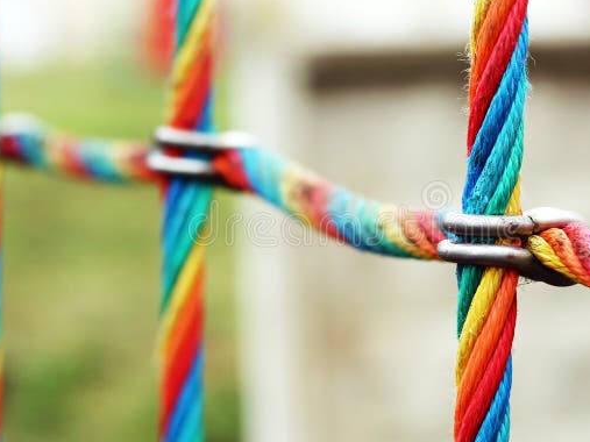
[request] Which one's further back, point (161,143) or the metal rope clamp at (504,233)? Answer in a sentence.
[reply] Checking point (161,143) against the metal rope clamp at (504,233), the farther from the camera turns out to be point (161,143).
[request] Please tell me whether point (191,85) or point (498,195) is farther from the camera. Answer in a sentence.
[reply] From the camera's viewpoint, the farther of point (191,85) and point (498,195) is point (191,85).
[request] What's the z-distance of point (510,29) from the camera? Tell me briefly.
[reply] The camera depth at point (510,29) is 52.7 cm.
[request] What's the distance between the metal rope clamp at (504,233) and point (498,195)? Answer in a sentence.
[reply] The metal rope clamp at (504,233) and point (498,195) sit about 1.3 cm from each other.
